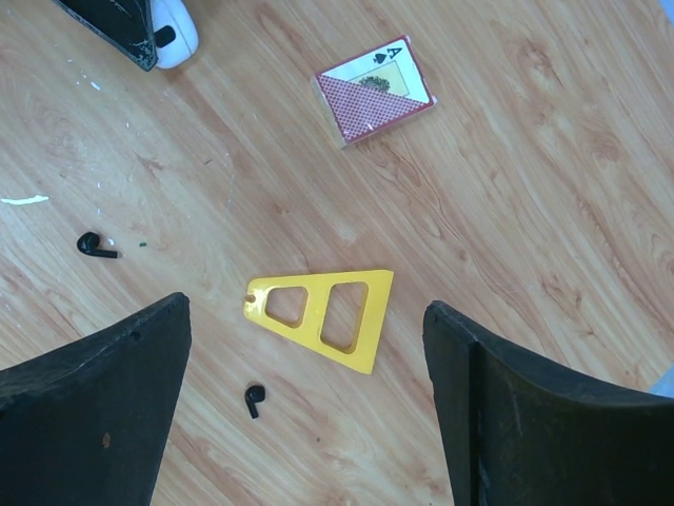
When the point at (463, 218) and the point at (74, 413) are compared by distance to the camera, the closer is the point at (74, 413).
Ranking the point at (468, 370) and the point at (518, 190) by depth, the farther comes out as the point at (518, 190).
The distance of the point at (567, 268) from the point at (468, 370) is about 0.423 m.
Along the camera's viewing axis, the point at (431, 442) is 0.447 m out.
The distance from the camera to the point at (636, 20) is 0.470 m.
